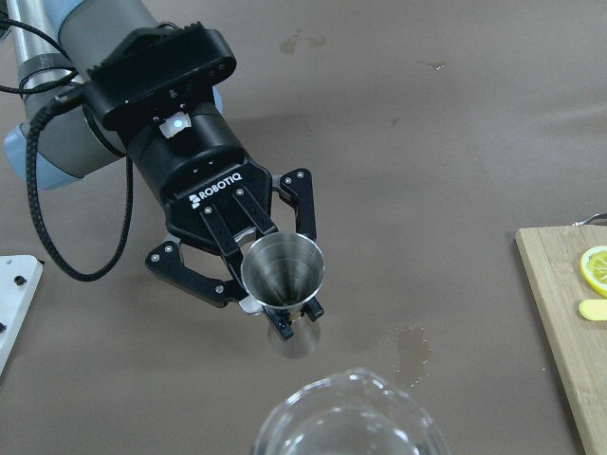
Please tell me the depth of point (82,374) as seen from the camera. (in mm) ~464 millimetres
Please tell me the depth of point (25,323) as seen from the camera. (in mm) ~508 millimetres
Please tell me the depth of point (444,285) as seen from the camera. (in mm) ~480 millimetres
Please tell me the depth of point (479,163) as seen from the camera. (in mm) ~579 millimetres
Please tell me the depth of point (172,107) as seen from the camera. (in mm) ~293 millimetres
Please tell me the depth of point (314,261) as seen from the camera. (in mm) ~266 millimetres
